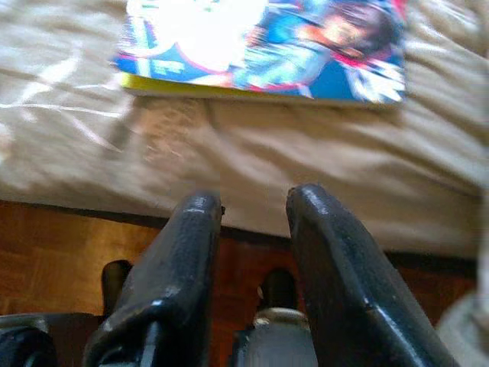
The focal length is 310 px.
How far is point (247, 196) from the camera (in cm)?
26.0
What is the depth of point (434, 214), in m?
0.227
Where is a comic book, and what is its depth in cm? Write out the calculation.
Location: (260, 46)
Endpoints: (117, 52), (403, 52)
Span in pixels = 403 - 117 = 286 px
True span ~ 22.1 cm
Distance from the camera = focal length * true span / span in pixels = 310 * 22.1 / 286 = 24.0 cm
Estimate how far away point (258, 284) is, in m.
0.712
